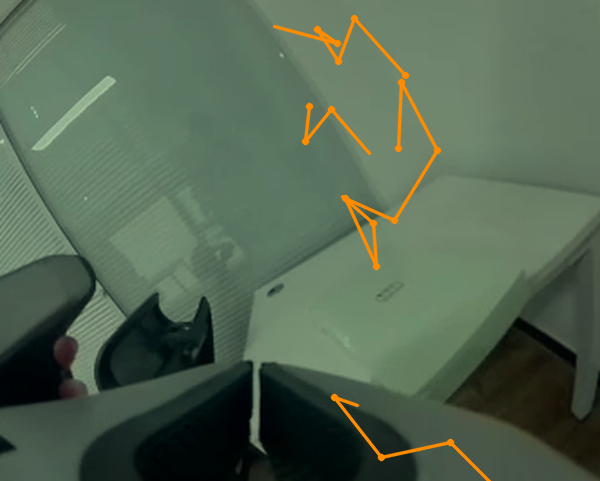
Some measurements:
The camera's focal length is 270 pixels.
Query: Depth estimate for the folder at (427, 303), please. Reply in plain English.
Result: Close to 0.410 meters.
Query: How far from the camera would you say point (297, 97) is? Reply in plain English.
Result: The depth is 0.897 meters.
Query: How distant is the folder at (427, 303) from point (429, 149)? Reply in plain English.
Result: About 0.819 meters, straight-line.
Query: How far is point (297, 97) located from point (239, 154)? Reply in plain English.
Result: approx 0.294 meters
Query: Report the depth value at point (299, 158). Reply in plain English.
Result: The depth is 0.953 meters.
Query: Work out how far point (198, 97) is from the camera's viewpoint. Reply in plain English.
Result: 0.838 meters.
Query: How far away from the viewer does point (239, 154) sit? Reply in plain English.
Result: Roughly 0.915 meters from the viewpoint.
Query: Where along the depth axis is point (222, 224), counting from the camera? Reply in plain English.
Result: That's 0.966 meters.
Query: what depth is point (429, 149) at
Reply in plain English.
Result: Roughly 1.017 meters.
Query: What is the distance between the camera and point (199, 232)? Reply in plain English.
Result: Approximately 0.958 meters.
